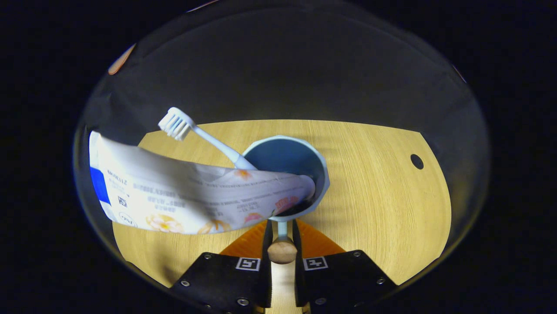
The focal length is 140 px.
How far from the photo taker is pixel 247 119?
0.341 meters

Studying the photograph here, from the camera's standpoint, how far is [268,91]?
9.64 inches

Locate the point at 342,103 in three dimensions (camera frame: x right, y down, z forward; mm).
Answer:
(136, -139, 255)

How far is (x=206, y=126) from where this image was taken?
35.2cm

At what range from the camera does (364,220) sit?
17.5cm

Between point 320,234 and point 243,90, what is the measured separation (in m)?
0.295

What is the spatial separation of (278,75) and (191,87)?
19.1 cm

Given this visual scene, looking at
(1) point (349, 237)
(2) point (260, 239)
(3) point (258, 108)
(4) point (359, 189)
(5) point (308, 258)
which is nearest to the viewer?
(5) point (308, 258)

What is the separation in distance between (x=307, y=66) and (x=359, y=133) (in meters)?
0.205

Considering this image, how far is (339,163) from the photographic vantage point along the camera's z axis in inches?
9.60

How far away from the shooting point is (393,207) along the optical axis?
175mm

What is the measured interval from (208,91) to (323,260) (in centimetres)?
35.1

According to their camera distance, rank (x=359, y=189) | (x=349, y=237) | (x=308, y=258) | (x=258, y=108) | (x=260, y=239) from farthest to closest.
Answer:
(x=258, y=108) → (x=359, y=189) → (x=349, y=237) → (x=260, y=239) → (x=308, y=258)

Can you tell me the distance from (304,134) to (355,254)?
0.273 metres

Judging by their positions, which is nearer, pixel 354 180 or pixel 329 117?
pixel 354 180

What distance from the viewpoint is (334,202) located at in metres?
0.203

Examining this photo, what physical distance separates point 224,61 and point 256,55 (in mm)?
58

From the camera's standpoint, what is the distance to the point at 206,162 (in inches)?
10.81

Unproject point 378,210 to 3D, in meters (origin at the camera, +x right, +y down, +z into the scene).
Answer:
(0.169, 0.097, 0.179)

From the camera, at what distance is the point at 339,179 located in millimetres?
225

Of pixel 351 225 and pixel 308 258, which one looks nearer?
pixel 308 258

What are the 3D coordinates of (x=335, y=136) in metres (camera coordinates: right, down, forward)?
(0.123, -0.059, 0.284)

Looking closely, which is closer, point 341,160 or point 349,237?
point 349,237
